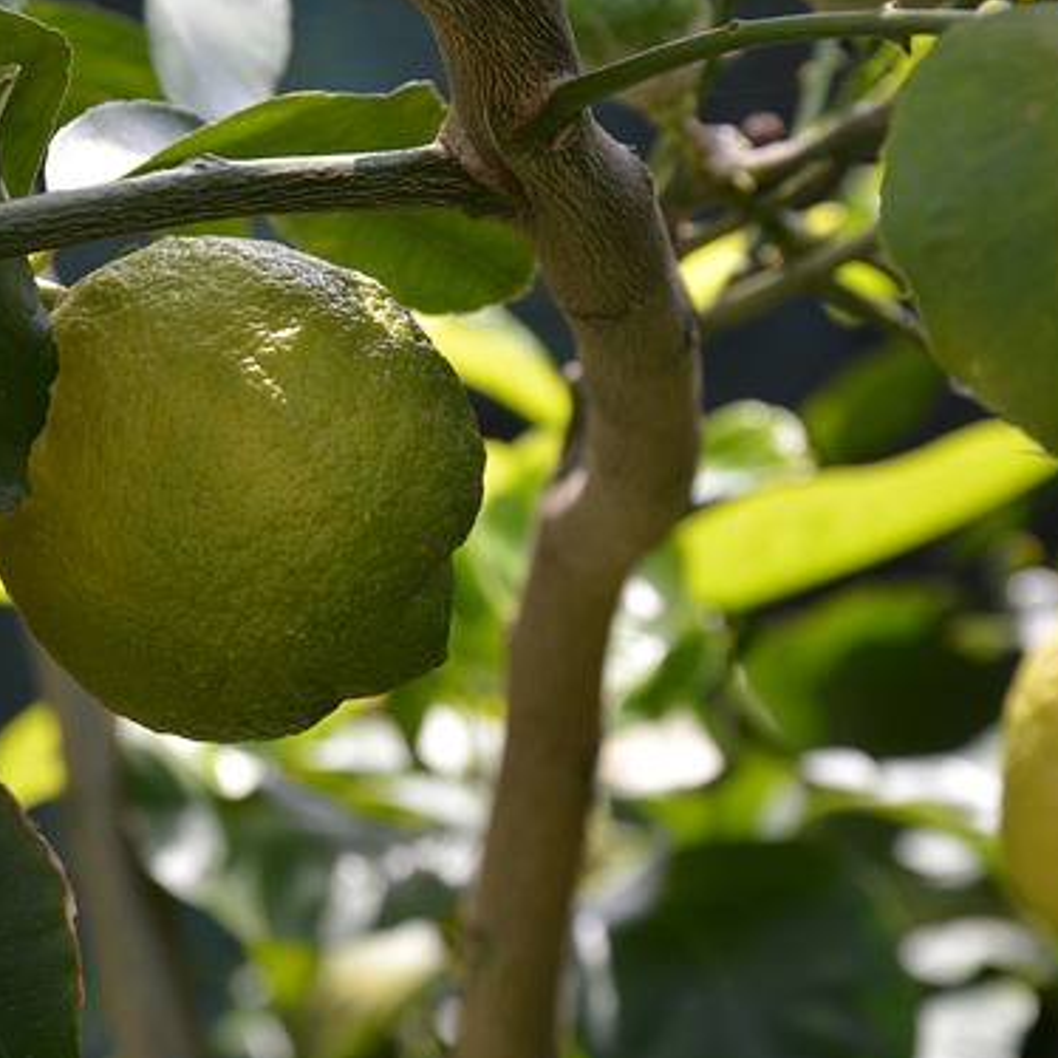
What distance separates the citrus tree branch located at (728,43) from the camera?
about 43.7 cm
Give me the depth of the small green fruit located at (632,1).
about 62.3 cm
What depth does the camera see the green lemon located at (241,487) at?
about 47.9 cm
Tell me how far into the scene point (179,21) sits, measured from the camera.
about 63.3 cm
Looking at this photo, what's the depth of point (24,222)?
about 43.4 cm
